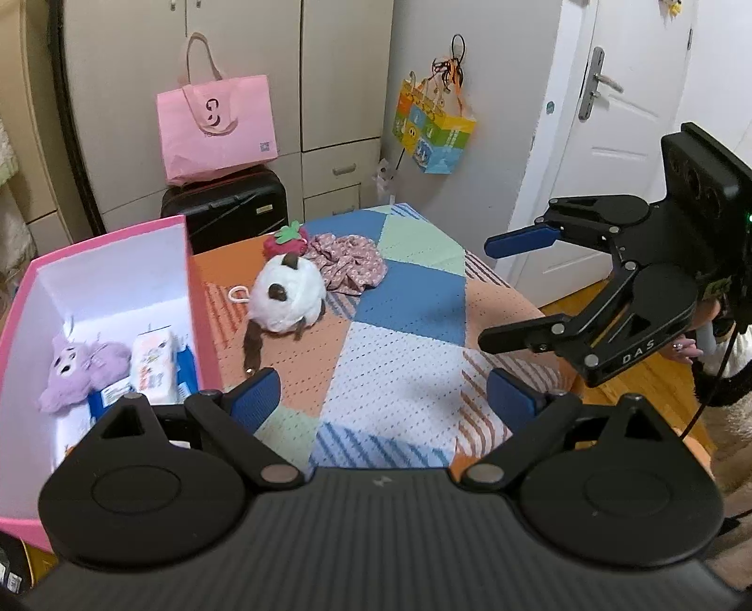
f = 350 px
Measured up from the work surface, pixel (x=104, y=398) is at 2.4 cm.
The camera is 27.7 cm above the work surface.
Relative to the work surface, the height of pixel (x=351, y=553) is 22.2 cm.
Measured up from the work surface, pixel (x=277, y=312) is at 4.1 cm.
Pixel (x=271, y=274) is 6.6 cm above the work surface.
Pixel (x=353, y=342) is 0.0 cm above the work surface.
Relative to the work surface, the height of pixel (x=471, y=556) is 22.4 cm.
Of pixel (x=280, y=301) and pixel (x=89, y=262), pixel (x=280, y=301) is lower.
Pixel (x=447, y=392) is 0.0 cm above the work surface.
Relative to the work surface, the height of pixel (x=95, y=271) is 7.4 cm.
